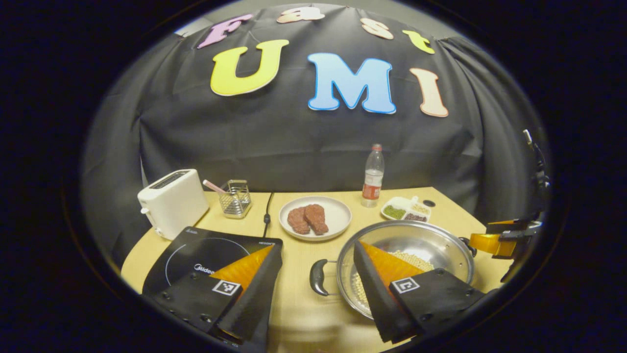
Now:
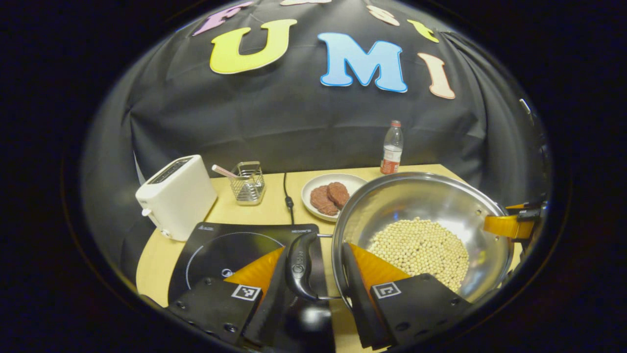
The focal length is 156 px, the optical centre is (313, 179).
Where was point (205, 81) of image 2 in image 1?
[206, 100]
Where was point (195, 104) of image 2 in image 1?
[197, 121]
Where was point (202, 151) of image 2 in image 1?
[198, 166]
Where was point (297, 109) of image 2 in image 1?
[285, 133]
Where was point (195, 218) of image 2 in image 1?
[186, 223]
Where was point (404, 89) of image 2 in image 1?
[393, 110]
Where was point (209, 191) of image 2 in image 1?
[202, 202]
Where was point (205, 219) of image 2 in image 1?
[195, 225]
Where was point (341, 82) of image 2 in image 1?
[328, 105]
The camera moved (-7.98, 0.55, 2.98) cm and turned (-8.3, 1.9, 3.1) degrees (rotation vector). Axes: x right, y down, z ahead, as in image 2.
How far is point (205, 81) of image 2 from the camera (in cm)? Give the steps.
Match in image 1: (206, 100)
Lens distortion: too large to triangulate
Depth by eye ≈ 35.4 cm
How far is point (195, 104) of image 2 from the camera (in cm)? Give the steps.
Match in image 1: (197, 121)
Lens distortion: too large to triangulate
Depth by eye ≈ 39.2 cm
